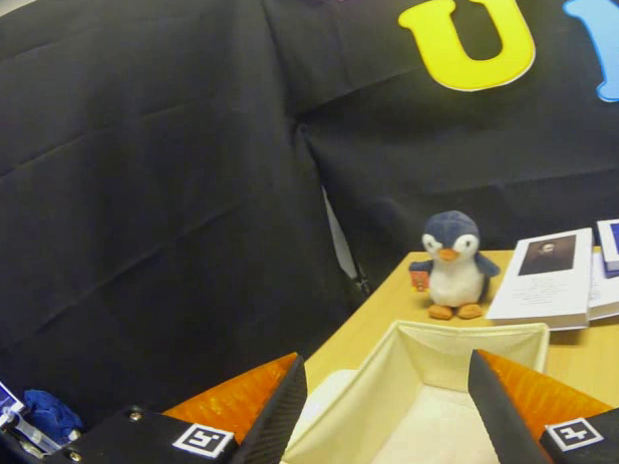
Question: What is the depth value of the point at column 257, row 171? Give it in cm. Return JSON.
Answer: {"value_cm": 98.8}

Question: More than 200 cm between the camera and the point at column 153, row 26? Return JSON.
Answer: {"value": false}

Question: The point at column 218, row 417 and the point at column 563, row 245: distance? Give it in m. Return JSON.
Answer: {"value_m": 0.667}

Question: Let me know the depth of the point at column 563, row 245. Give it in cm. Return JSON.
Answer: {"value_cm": 50.3}

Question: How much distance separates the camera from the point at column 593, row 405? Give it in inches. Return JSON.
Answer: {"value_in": 2.4}

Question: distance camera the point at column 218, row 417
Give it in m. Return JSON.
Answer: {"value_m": 0.090}

